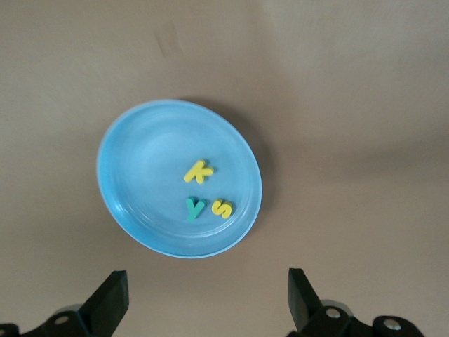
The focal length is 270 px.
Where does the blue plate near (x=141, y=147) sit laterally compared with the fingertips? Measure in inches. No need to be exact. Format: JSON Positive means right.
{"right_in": -4}
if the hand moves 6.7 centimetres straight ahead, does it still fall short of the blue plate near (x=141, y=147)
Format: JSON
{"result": true}
